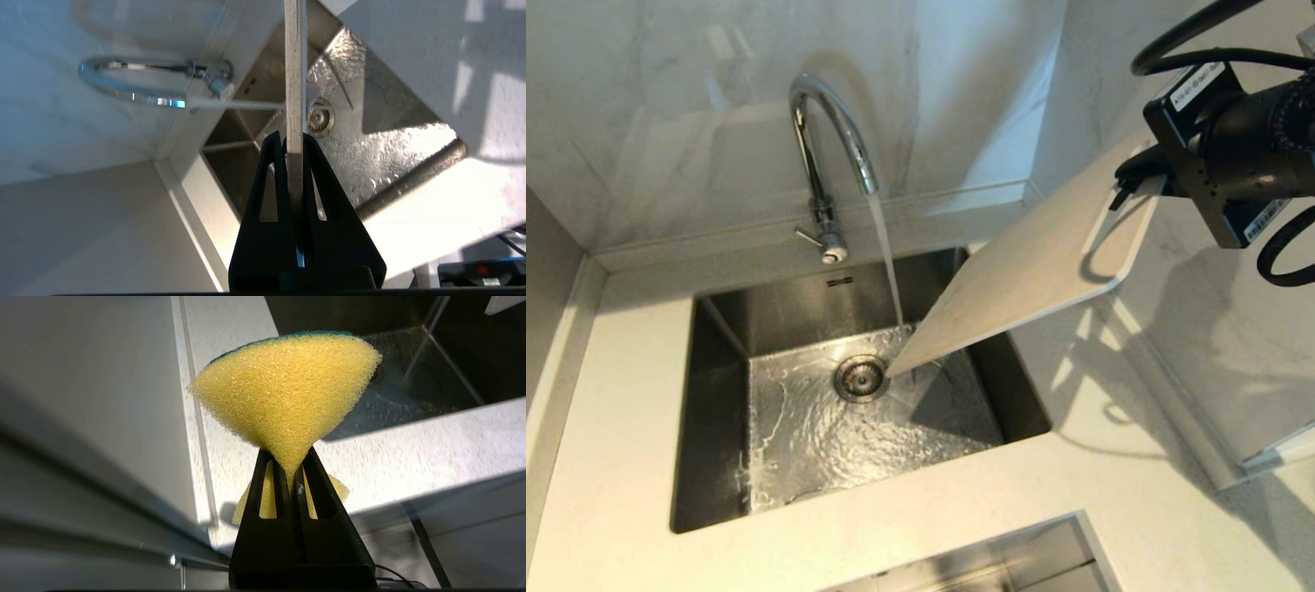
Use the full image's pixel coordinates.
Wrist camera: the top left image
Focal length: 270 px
What distance is pixel column 87, row 238 from the camera at? Answer: 69.7cm.
Please determine whether pixel column 61, row 53 is closer to the camera than pixel column 448, row 71. Yes or no? Answer: No.
Which lies at the greater depth: pixel column 470, row 14 or pixel column 368, row 168? Answer: Pixel column 368, row 168.
How far into the scene is pixel column 119, row 278, counting from the camera? Answer: 67.7cm.
How far does pixel column 262, row 109 lie from the point of view of this shot? Answer: 76.3cm.
